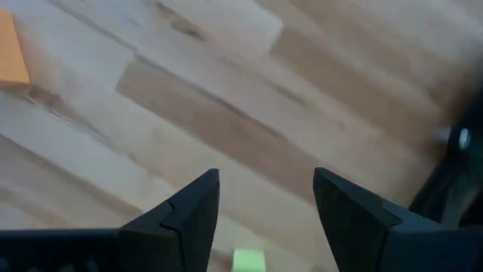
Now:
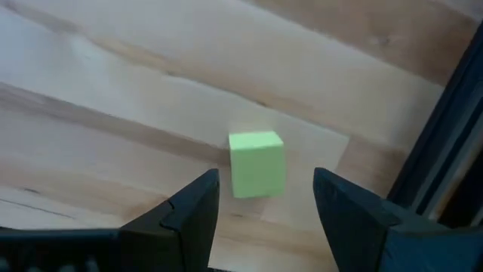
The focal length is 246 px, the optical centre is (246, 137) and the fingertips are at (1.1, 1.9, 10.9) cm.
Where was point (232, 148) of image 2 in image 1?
[235, 263]
